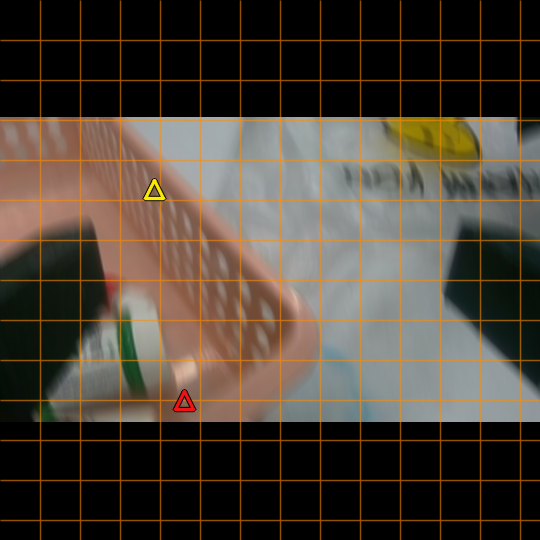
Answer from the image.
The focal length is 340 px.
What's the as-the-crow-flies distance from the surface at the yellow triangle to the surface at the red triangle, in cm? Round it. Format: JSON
{"result_cm": 11}
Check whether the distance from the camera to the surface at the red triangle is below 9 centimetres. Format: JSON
{"result": false}
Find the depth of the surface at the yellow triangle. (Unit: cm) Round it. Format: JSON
{"result_cm": 17}
